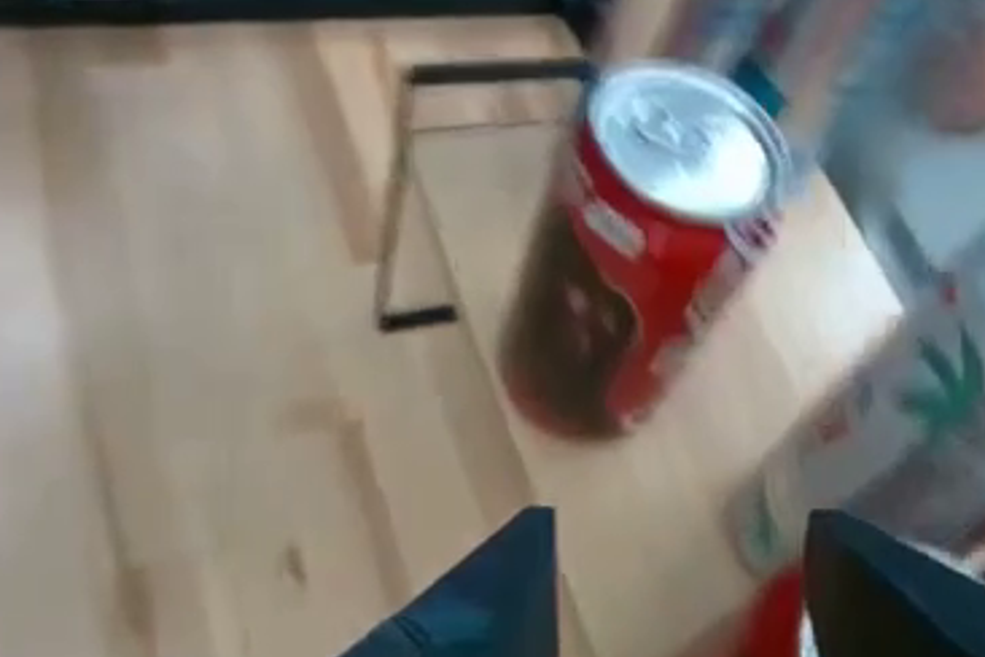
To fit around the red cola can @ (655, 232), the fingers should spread 2.3 in.
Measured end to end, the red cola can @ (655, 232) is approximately 4.9 in.
